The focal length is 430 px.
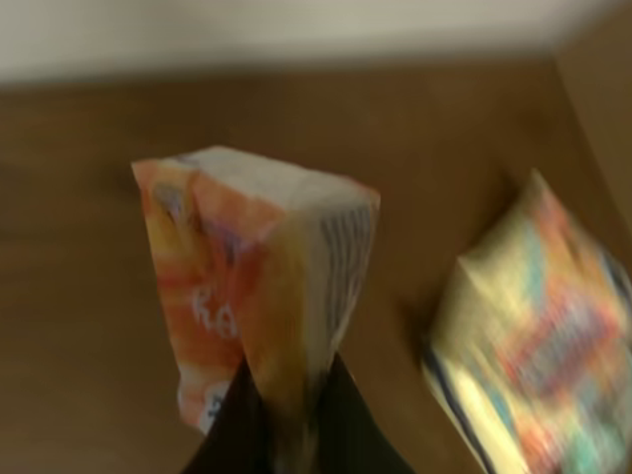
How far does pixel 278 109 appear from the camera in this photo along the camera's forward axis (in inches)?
13.42

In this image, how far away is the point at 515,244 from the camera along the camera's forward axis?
0.360 m

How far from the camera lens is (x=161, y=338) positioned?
26.7 centimetres

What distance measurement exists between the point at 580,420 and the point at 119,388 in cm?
31.7

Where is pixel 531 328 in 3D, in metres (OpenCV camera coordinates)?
(0.161, 0.068, 0.336)

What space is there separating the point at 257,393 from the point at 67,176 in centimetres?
25.4

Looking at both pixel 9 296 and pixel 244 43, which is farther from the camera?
pixel 244 43

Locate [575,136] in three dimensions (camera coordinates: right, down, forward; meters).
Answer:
(0.269, -0.105, 0.469)

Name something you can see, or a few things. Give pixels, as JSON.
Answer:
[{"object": "orange snack packet", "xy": [260, 264]}]

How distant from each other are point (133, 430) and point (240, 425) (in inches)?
8.89

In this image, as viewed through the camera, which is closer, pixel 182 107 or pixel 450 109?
pixel 182 107

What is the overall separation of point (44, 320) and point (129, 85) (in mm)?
169

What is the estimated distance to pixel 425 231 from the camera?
1.203 ft

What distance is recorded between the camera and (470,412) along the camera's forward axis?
0.288 meters

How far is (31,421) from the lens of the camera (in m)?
0.230

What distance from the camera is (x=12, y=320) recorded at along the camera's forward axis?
0.238 m

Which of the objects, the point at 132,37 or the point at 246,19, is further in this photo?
the point at 246,19

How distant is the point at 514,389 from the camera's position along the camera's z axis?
0.996ft
